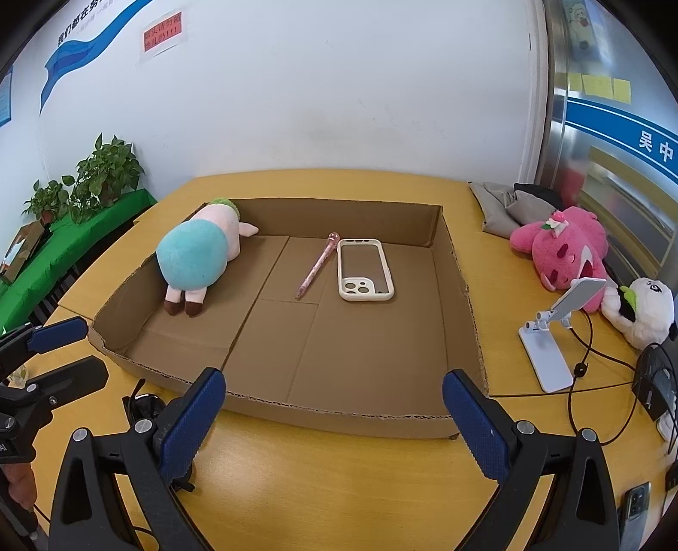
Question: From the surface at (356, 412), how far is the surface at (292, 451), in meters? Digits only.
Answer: 0.073

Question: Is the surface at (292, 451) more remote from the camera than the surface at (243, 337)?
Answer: no

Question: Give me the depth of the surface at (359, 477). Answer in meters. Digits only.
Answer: 0.183

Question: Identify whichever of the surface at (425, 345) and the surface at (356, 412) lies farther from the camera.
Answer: surface at (425, 345)

